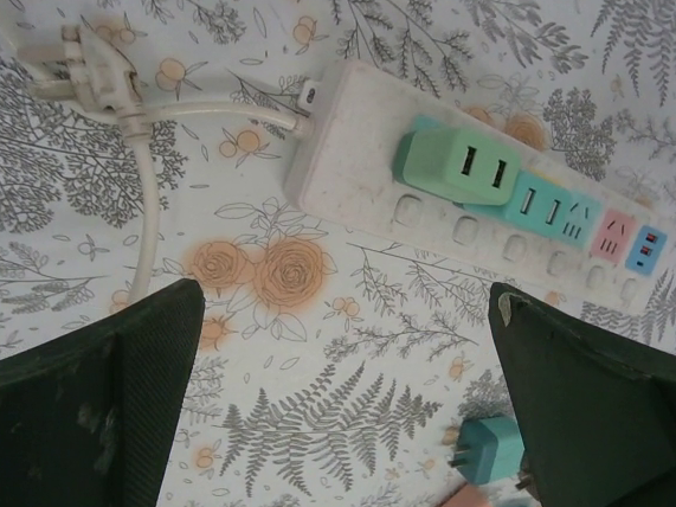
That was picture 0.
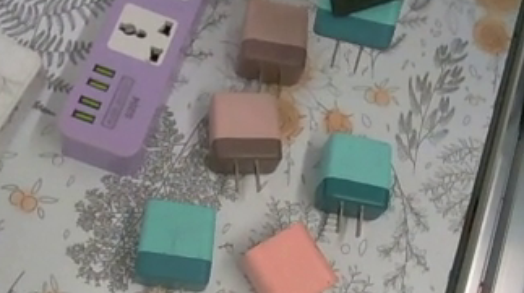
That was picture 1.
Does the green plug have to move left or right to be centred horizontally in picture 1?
Right
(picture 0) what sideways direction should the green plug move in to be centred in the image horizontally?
Left
